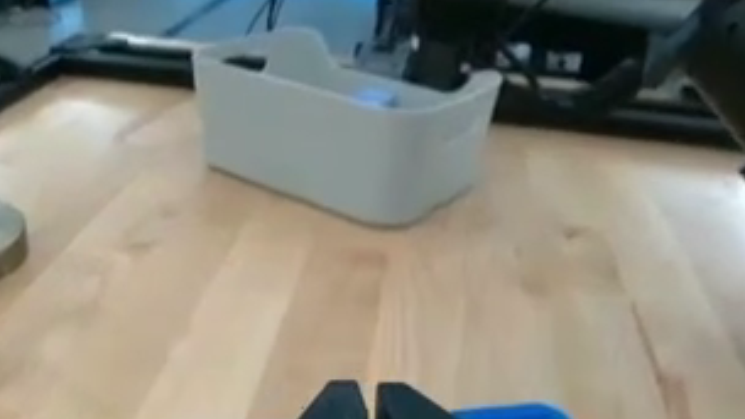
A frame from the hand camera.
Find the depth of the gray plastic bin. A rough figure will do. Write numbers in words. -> Fifty-four centimetres.
